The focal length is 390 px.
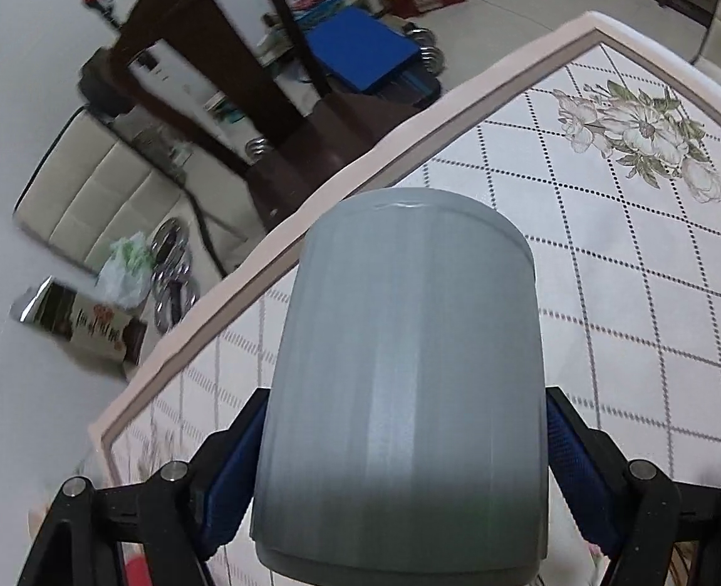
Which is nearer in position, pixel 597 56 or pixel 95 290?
pixel 597 56

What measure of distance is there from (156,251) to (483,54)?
1381 mm

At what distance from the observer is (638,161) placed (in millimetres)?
264

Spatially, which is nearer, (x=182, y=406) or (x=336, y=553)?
(x=336, y=553)

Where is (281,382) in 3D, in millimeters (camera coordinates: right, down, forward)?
(-20, 22, 93)

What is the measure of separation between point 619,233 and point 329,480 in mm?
298

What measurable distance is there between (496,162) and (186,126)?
0.74m

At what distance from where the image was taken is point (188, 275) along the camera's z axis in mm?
875

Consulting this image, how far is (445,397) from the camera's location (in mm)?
76

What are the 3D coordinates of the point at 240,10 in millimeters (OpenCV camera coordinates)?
(-594, -1275, 1353)

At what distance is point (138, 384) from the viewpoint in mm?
421

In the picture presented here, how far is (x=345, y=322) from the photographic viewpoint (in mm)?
89

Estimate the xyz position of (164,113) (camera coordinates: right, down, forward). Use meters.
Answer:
(-0.451, -0.393, 0.714)

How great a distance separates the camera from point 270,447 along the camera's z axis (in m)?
0.09

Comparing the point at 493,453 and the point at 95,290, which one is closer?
the point at 493,453

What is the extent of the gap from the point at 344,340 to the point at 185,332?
1.233 ft

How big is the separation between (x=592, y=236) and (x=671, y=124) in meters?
0.17

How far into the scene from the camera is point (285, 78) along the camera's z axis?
5.555 ft

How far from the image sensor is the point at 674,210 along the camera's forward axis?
0.24 meters

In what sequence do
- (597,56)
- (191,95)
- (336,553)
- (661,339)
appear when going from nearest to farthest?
1. (336,553)
2. (661,339)
3. (597,56)
4. (191,95)

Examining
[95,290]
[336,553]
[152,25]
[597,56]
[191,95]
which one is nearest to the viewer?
[336,553]

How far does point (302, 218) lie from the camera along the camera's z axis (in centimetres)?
38.2

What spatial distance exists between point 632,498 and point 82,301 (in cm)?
96.0
